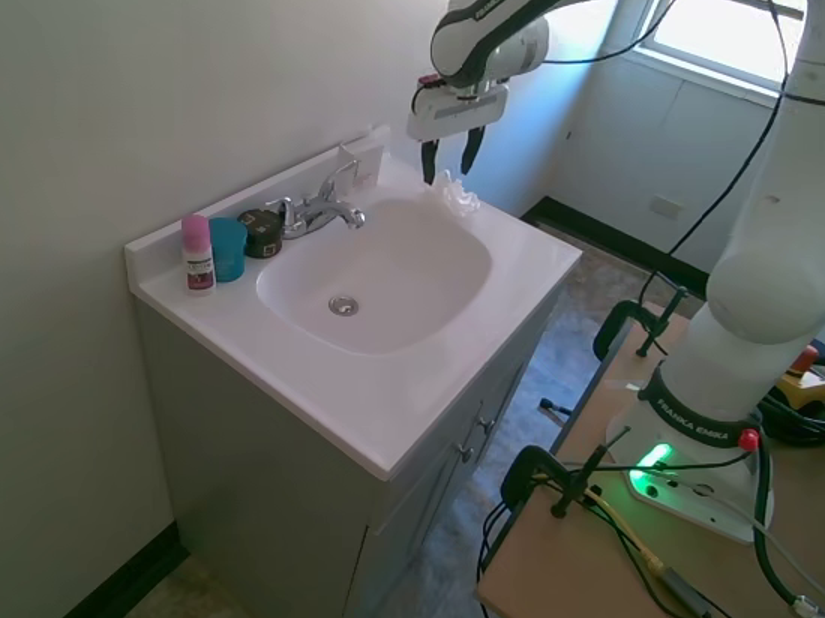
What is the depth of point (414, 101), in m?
0.94
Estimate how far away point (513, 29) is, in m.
0.72
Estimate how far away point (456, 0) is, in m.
0.87
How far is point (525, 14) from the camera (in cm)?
69.9
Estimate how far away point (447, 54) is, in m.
0.79
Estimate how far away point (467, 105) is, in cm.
99.2
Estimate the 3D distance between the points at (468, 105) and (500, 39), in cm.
25.4
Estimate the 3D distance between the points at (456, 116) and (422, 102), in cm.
8.1
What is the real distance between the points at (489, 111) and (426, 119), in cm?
14.5
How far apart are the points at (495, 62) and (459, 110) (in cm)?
18.7
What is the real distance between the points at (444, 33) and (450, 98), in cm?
17.0
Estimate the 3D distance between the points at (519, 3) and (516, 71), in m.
0.15
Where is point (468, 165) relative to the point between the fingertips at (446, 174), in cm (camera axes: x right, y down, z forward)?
4.2, -1.7, 0.2
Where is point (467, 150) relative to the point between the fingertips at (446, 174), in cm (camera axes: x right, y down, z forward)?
3.7, -4.2, -1.1
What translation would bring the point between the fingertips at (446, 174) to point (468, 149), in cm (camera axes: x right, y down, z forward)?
3.9, -4.3, -1.6
